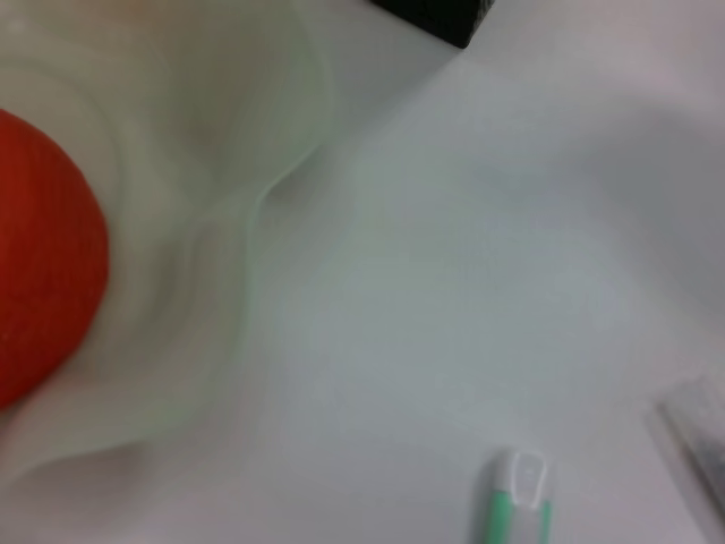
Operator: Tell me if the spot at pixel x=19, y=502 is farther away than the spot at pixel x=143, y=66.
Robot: no
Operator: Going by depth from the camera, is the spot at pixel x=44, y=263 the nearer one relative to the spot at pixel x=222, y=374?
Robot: yes
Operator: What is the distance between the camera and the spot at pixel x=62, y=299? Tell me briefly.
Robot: The spot at pixel x=62, y=299 sits 18.2 centimeters from the camera.
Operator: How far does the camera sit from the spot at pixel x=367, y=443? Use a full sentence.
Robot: The spot at pixel x=367, y=443 is at a depth of 20.0 centimeters.
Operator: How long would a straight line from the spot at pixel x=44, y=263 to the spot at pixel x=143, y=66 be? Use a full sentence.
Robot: The spot at pixel x=44, y=263 and the spot at pixel x=143, y=66 sit about 8.6 centimeters from each other.
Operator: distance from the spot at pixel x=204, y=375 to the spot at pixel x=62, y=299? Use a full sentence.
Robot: The Euclidean distance from the spot at pixel x=204, y=375 to the spot at pixel x=62, y=299 measures 4.4 centimeters.
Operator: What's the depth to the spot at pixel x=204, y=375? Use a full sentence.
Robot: The scene depth at the spot at pixel x=204, y=375 is 20.1 centimeters.
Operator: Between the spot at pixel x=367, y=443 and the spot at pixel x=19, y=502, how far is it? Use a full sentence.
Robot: The real-world distance between the spot at pixel x=19, y=502 and the spot at pixel x=367, y=443 is approximately 9.7 centimeters.
